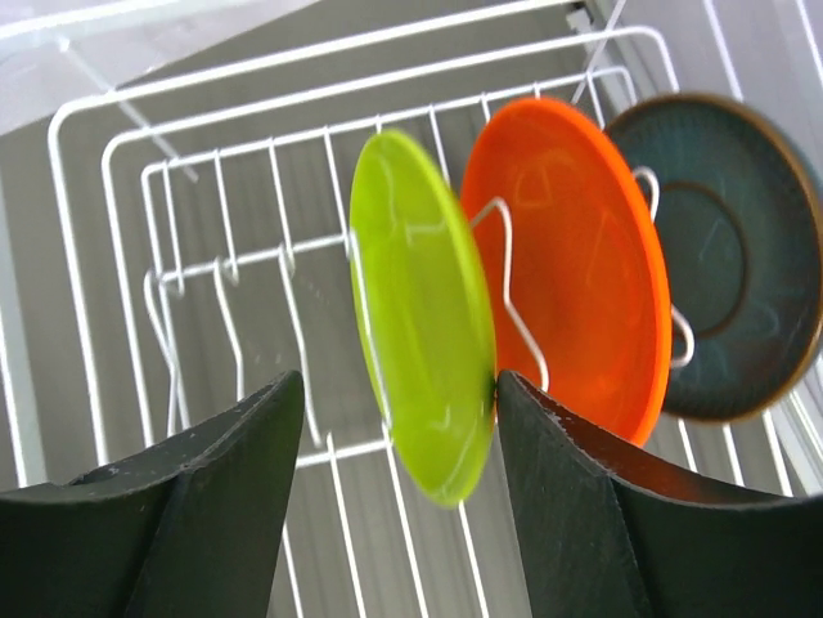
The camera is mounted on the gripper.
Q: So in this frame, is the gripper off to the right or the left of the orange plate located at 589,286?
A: Left.
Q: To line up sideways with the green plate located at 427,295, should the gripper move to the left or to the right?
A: Right.
